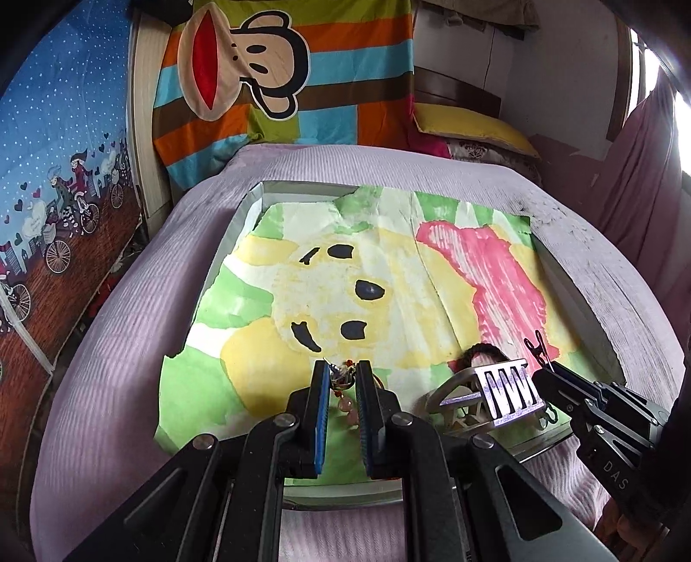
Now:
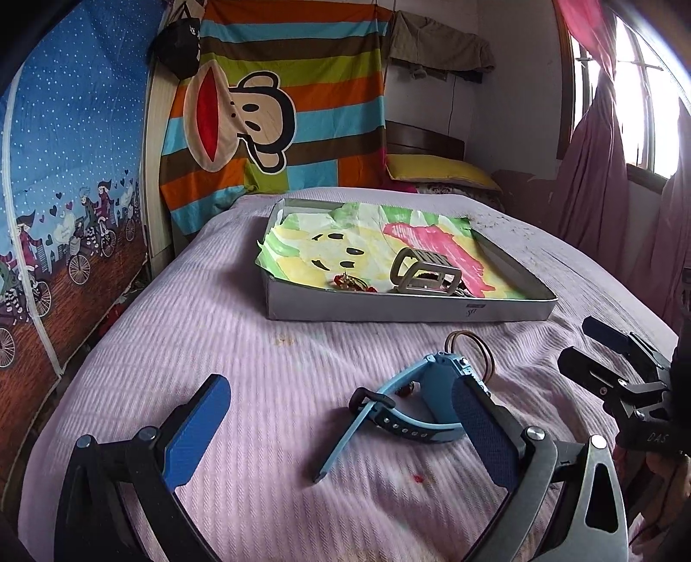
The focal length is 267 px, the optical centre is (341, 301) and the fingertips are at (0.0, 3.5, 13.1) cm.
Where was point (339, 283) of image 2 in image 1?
[336, 395]
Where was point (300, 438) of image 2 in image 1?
out of view
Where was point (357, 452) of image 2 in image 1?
out of view
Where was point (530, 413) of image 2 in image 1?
out of view
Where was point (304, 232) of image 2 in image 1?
[290, 244]
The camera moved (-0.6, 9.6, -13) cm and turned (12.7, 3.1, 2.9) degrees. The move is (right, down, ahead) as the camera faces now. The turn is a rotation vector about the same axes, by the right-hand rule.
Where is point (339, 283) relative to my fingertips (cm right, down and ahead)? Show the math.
In image 1: (336, 395)
Lens distortion: small
Without the rotation = (336, 395) rotated by (-12.7, -3.1, -2.9) degrees = (327, 469)
Shift in y = 469 - 283 = 186 px
Pixels from centre = 469 - 301 = 168 px
Depth = (focal length * move down - pixels from centre * move ahead) / shift = (267 * 9.6 - 168 * (-13)) / 186 = (2563.2 - (-2184)) / 186 = 4747.2 / 186 = 25.5 cm
Right of the camera = (x - centre x) * depth / focal length = (339 - 341) * 25.5 / 267 = -0.2 cm
Down from the camera = (y - centre y) * depth / focal length = (283 - 301) * 25.5 / 267 = -1.7 cm
Offset = (right, down, depth) - fingertips = (-0.2, -1.7, 25.5) - (0.0, 3.5, 13.1) = (-0.2, -5.2, 12.4) cm
Between the fingers? no
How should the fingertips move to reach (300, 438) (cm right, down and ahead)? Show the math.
In image 1: out of view, so can't triangulate
Depth ~ 11.4 cm
Right of the camera ~ -1.9 cm
Down from the camera ~ 6.5 cm
Offset = (right, down, depth) - fingertips = (-1.9, 6.5, 11.4) - (0.0, 3.5, 13.1) = (-1.9, 3.0, -1.7) cm
Between the fingers? no
